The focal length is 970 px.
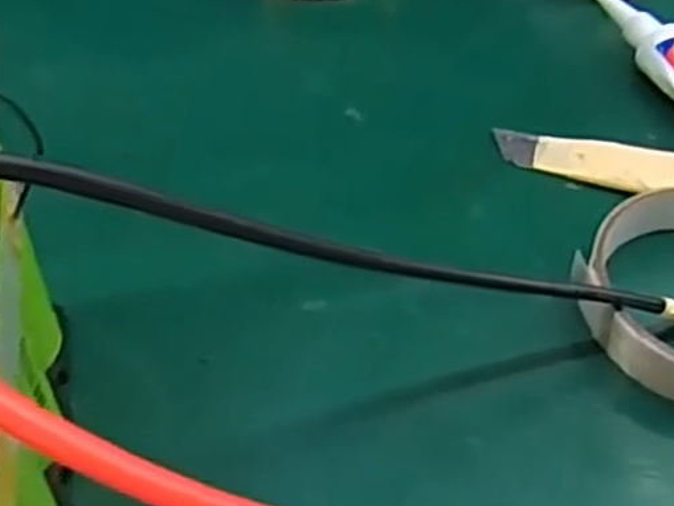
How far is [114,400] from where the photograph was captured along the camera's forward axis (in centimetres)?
30.7

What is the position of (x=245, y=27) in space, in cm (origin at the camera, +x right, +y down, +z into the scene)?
(-4.2, -10.5, 45.1)

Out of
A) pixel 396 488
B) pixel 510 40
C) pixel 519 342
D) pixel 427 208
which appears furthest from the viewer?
pixel 510 40

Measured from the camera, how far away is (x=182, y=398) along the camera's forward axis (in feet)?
1.015

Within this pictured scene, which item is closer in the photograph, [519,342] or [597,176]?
[519,342]

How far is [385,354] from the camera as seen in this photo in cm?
32.2

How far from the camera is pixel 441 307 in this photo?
0.334 m

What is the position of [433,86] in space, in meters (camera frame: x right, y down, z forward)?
(0.042, -0.073, 0.420)

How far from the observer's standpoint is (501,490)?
0.951ft

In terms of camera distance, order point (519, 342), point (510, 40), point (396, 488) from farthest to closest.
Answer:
point (510, 40), point (519, 342), point (396, 488)

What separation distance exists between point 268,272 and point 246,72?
4.58 inches

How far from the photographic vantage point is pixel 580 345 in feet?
1.065

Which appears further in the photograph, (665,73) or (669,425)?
(665,73)

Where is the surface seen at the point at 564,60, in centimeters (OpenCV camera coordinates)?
(10.4, -8.8, 43.4)

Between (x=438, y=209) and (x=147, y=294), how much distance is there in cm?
10.9

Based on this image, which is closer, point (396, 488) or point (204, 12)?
point (396, 488)

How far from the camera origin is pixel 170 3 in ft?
1.514

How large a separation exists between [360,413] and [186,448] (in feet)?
0.179

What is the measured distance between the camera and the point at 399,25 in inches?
17.90

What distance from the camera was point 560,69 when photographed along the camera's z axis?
43.0 centimetres

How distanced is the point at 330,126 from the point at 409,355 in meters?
0.116

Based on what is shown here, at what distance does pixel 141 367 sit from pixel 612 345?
6.04 inches
